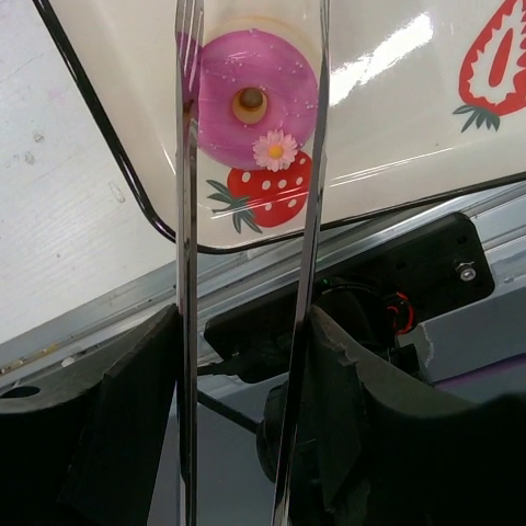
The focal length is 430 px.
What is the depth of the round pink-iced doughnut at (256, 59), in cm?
19.3
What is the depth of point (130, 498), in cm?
9.2
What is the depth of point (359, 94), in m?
0.22
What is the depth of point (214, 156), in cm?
21.3
